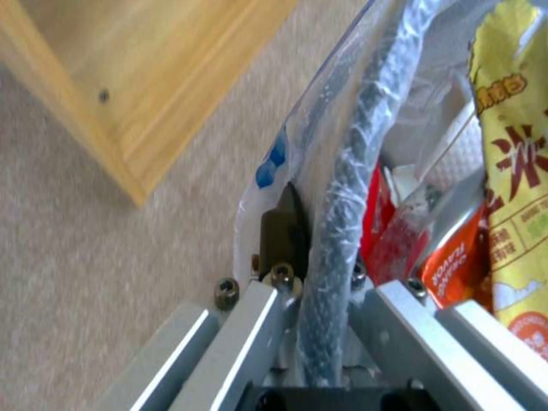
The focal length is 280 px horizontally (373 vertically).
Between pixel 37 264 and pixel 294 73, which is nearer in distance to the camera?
pixel 37 264

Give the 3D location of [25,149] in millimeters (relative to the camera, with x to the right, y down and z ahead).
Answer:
(-381, -67, 421)

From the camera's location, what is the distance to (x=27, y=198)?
1.319 ft

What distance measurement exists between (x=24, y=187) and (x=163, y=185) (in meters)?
0.198

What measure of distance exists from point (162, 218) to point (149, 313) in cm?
10.4

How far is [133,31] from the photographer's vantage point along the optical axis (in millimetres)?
389

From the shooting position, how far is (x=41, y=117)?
1.438ft

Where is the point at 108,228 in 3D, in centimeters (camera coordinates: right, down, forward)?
(-24.2, 2.2, 40.4)

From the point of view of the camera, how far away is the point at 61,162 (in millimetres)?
422

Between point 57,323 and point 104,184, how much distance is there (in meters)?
0.156

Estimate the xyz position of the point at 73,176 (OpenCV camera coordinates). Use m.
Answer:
(-0.305, -0.037, 0.419)

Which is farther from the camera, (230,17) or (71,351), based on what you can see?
(230,17)

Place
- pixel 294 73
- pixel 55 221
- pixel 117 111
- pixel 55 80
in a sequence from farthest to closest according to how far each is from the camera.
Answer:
pixel 294 73 → pixel 55 221 → pixel 117 111 → pixel 55 80

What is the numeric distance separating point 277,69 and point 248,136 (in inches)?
4.56

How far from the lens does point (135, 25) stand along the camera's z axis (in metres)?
0.392

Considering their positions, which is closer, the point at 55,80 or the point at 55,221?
the point at 55,80

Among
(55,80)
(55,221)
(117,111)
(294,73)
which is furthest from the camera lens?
(294,73)

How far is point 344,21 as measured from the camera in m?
0.546

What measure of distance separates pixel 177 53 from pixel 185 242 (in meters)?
0.202

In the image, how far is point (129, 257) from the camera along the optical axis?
39.8 cm

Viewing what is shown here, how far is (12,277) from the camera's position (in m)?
0.371

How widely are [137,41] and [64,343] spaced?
31.8 centimetres

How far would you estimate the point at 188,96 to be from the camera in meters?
0.394
